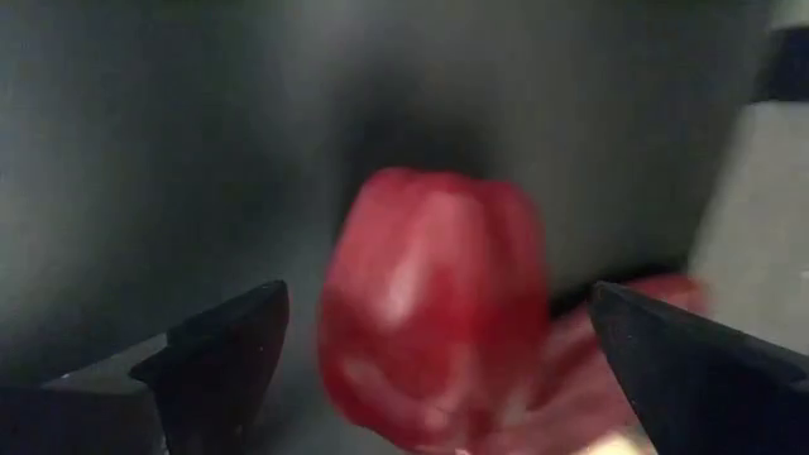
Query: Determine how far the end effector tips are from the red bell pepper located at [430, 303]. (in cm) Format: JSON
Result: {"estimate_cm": 0.5}
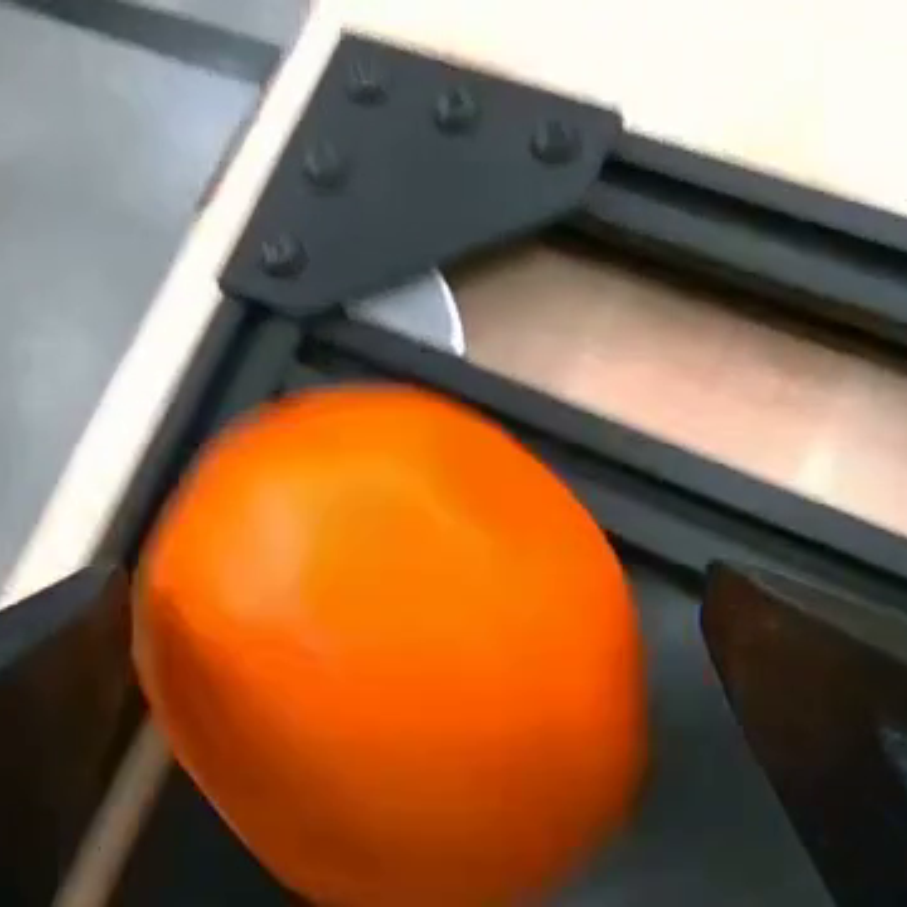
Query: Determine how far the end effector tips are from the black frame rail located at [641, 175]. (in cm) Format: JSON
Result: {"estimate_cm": 10.3}
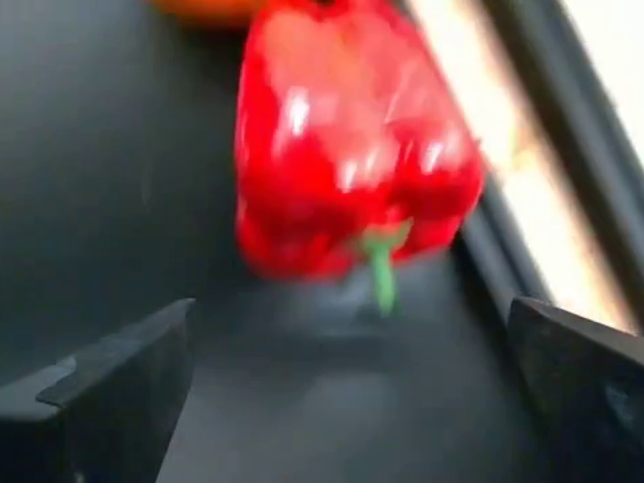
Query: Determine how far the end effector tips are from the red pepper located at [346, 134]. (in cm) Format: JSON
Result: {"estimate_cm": 4.5}
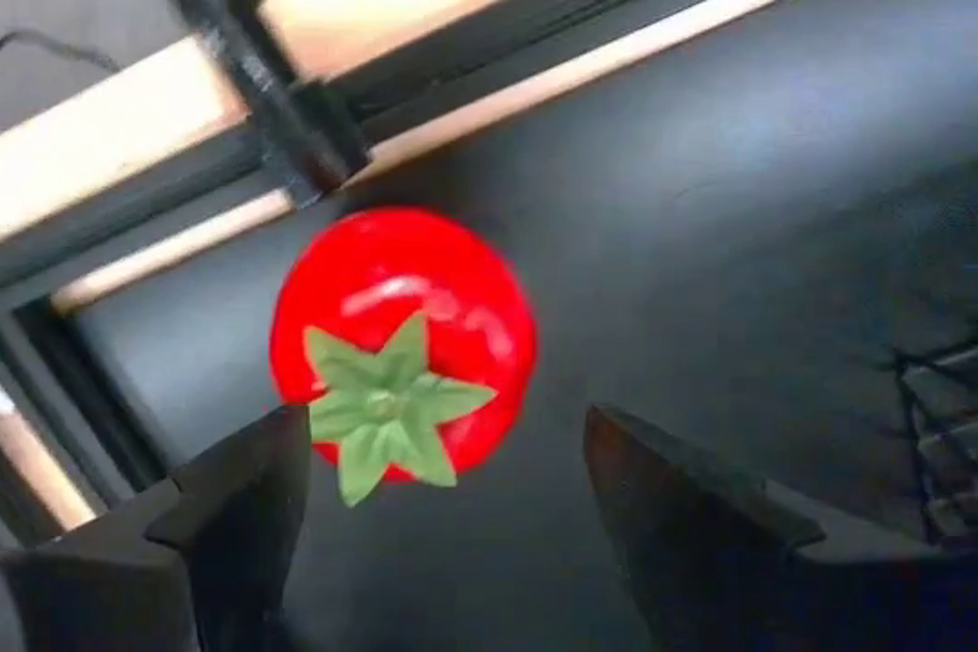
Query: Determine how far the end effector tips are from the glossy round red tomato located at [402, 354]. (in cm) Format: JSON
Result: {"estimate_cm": 2.0}
